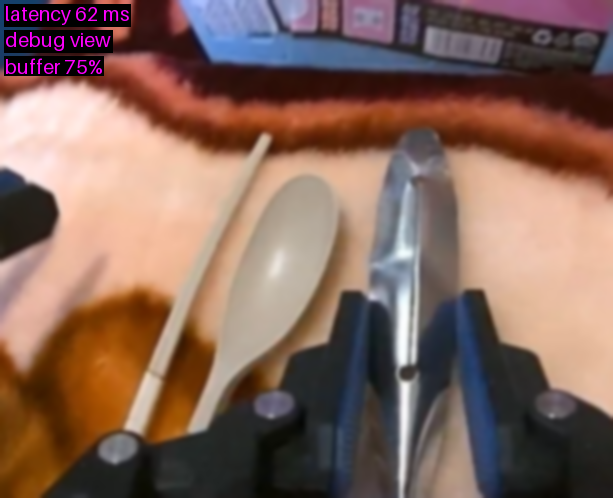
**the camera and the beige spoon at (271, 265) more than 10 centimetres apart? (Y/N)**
Y

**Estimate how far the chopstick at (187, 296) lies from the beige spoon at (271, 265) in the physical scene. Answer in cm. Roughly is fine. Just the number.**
3

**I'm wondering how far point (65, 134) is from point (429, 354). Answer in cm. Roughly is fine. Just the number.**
21

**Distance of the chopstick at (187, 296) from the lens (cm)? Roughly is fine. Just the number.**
16

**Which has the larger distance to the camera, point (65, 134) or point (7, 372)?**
point (65, 134)

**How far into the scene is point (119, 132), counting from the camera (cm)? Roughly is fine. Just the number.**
22

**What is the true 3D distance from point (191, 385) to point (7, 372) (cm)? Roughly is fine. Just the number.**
9

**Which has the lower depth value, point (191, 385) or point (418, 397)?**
point (418, 397)

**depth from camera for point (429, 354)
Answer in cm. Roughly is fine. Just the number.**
11

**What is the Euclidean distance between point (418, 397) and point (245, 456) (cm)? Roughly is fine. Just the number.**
5

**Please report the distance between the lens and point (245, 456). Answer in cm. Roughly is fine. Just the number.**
7

